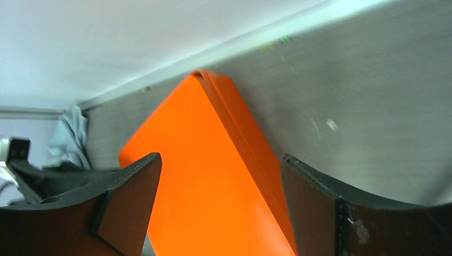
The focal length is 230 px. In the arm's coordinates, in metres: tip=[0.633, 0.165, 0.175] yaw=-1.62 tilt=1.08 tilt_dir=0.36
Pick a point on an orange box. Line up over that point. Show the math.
Orange box: at (220, 215)
Going straight down, the gripper lands at: (295, 153)
Gap right in the picture ~ -0.061 m
Gap up in the picture ~ -0.067 m
Picture right, in the arm's axes = (cos(yaw), sin(yaw)) = (cos(-1.62), sin(-1.62)) = (-0.049, -0.999)
Picture up, in the arm's axes = (-sin(yaw), cos(yaw)) = (0.999, -0.049)
Move = gap right * picture right + gap up * picture up = -0.061 * (-0.049, -0.999) + (-0.067) * (0.999, -0.049) = (-0.064, 0.064) m
Goal = tip + move = (0.633, 0.165) + (-0.064, 0.064) = (0.569, 0.229) m
Length of the move = sqrt((-0.064)**2 + 0.064**2) = 0.091 m
Lined up before moving (within 0.02 m)? 0.091 >= 0.02, so no
